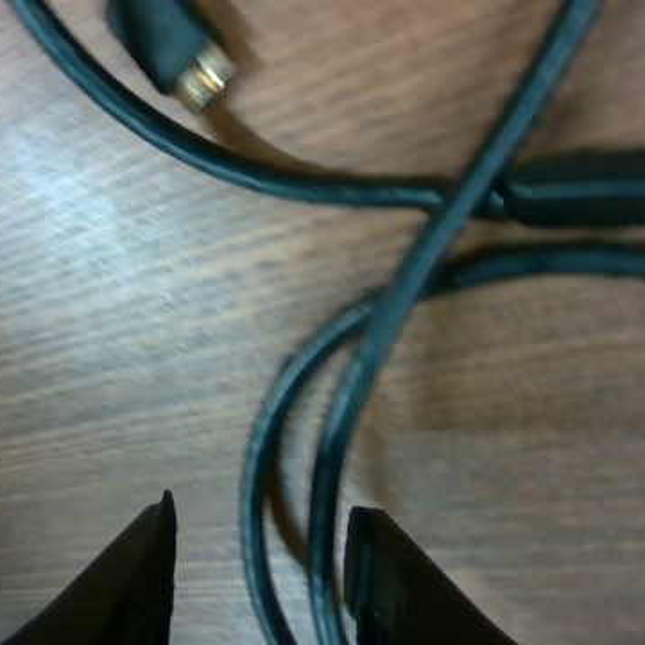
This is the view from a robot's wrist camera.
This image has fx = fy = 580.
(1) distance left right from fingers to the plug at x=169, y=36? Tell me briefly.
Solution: For the plug at x=169, y=36: 1.8 centimetres to the left.
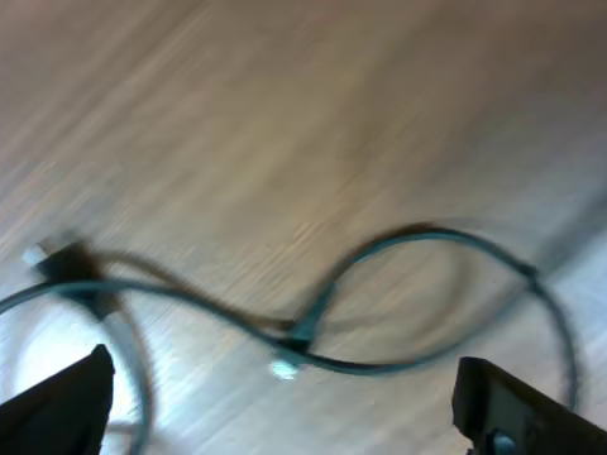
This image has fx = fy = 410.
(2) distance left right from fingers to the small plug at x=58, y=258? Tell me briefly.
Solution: For the small plug at x=58, y=258: 12.6 centimetres to the left.
